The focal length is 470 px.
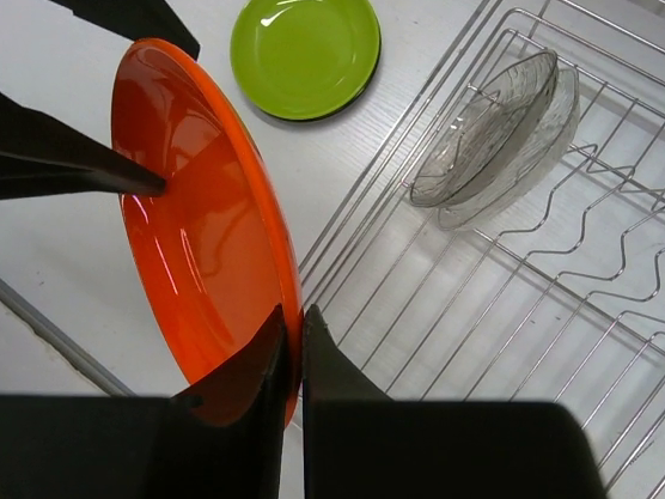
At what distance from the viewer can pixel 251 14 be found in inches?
19.16

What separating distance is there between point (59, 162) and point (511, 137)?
27.3 cm

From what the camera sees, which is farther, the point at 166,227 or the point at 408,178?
the point at 408,178

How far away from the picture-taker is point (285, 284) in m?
0.130

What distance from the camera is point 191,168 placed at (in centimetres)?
20.4

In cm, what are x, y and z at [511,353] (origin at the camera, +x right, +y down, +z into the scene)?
(16.6, 9.7, 43.7)

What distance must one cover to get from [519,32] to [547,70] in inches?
5.88

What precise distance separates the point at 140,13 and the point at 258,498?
20.8 centimetres

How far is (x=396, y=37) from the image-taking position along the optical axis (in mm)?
478

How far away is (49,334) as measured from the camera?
0.519 meters

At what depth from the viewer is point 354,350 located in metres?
0.460

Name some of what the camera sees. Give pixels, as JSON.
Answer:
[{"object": "wire rack", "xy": [557, 291]}]

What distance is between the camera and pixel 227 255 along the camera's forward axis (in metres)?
0.206

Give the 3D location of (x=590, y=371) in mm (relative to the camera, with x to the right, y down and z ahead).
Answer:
(233, 110, 424)

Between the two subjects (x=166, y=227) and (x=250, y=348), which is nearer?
(x=250, y=348)

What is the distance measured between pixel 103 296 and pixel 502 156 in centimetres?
43.1

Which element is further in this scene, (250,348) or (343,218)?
(343,218)

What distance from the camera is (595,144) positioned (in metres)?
0.439
